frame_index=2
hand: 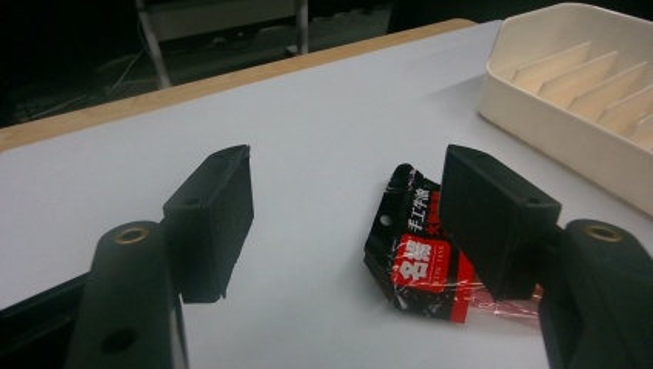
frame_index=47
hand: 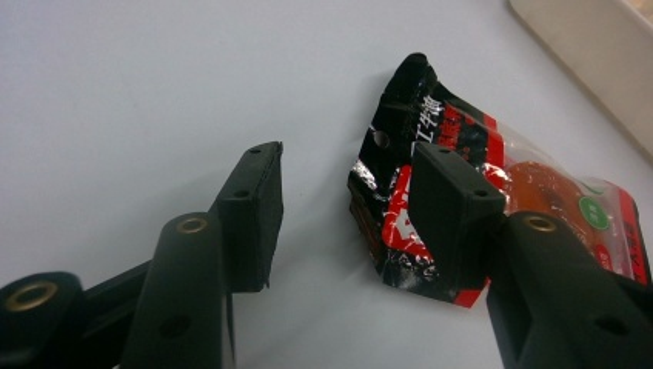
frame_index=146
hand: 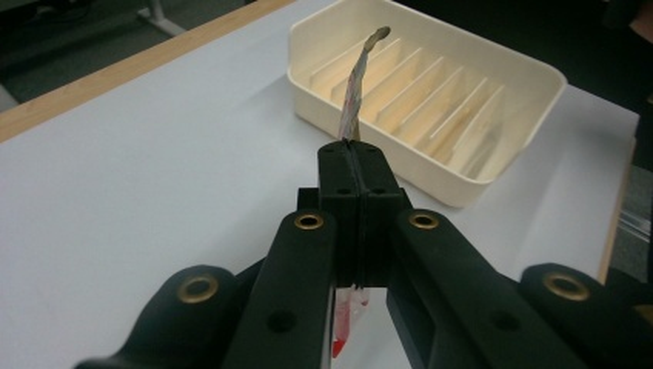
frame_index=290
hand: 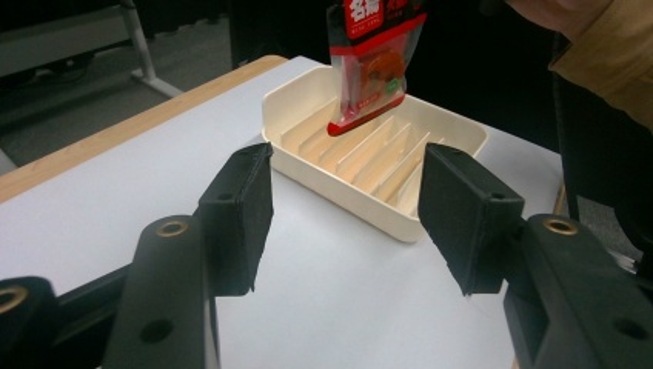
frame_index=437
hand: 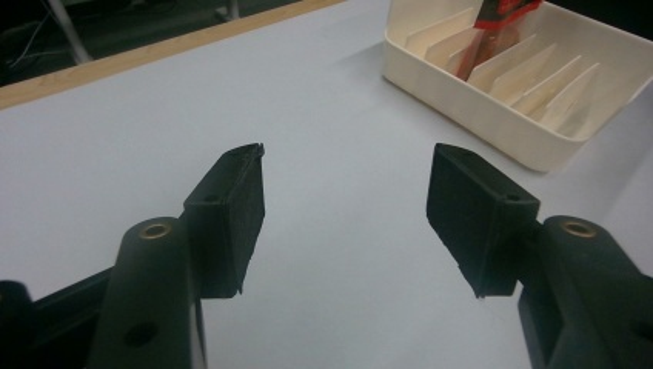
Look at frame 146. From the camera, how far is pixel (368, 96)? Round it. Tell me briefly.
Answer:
32 cm or so.
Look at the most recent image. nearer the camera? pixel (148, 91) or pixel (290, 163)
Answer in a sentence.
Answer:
Pixel (290, 163) is nearer the lens.
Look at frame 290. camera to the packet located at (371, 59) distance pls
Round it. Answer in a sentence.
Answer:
It's 29 cm away.
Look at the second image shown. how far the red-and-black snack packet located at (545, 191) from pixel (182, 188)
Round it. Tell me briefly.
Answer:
Somewhere around 16 cm.
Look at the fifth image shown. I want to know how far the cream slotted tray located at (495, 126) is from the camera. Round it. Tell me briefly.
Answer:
Roughly 31 cm from the viewpoint.
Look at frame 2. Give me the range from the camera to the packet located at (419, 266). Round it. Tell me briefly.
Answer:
21 cm.
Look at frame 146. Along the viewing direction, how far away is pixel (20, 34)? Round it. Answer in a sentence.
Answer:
I'd estimate 157 cm.
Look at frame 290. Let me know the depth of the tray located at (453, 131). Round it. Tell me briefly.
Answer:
Around 39 cm.
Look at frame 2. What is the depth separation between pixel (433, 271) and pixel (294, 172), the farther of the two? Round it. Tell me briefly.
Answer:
Close to 8 cm.
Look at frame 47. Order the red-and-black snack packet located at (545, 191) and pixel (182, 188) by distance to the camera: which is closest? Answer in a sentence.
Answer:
That would be pixel (182, 188).
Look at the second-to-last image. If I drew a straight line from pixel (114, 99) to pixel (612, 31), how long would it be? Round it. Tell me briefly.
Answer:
approx 195 cm
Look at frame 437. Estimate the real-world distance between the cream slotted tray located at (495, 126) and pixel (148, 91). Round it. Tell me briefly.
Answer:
About 35 cm, straight-line.
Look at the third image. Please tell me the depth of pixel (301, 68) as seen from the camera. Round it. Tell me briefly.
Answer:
Around 35 cm.
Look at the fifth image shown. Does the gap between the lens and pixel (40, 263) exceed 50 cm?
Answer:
nope
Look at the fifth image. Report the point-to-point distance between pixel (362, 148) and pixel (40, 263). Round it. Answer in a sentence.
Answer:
It comes to 26 cm.
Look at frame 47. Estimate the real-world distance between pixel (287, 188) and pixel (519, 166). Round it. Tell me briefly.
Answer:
About 11 cm apart.
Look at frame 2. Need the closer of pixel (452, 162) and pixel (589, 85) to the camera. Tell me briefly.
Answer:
pixel (452, 162)
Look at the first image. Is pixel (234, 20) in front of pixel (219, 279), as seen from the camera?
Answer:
nope
